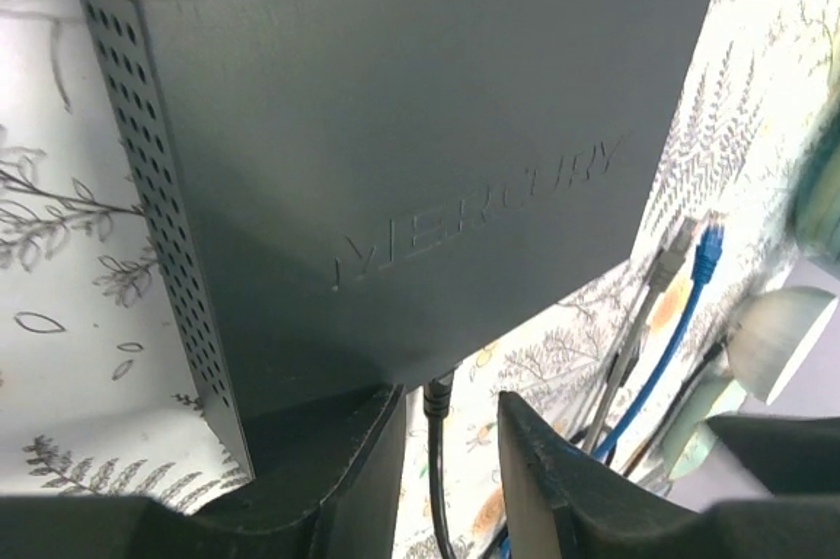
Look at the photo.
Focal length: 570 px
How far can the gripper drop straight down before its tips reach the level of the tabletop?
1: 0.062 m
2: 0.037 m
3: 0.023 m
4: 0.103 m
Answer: 2: 0.037 m
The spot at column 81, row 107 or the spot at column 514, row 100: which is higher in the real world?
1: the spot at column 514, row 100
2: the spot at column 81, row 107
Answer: 1: the spot at column 514, row 100
